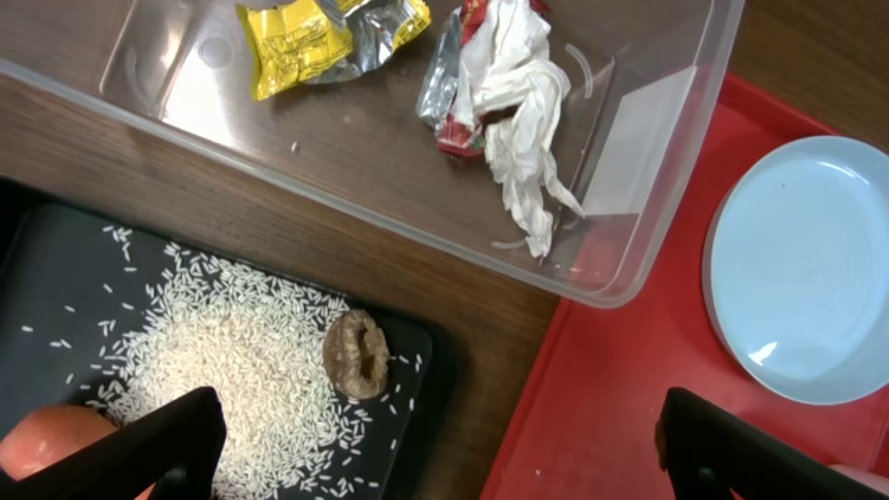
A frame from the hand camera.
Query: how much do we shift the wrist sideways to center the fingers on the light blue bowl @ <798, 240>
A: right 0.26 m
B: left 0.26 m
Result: A
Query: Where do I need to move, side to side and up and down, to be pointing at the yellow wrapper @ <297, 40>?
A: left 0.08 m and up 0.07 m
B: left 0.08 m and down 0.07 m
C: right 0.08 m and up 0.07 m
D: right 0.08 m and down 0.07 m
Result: A
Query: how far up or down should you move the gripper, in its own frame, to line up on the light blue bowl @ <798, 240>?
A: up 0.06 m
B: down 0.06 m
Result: B
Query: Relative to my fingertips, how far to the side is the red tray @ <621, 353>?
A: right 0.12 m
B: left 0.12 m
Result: A
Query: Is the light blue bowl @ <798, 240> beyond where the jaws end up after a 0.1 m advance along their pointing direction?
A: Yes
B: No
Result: A
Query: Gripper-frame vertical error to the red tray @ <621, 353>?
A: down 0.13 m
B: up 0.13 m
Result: A
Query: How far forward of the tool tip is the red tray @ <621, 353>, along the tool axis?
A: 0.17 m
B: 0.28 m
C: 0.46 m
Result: A
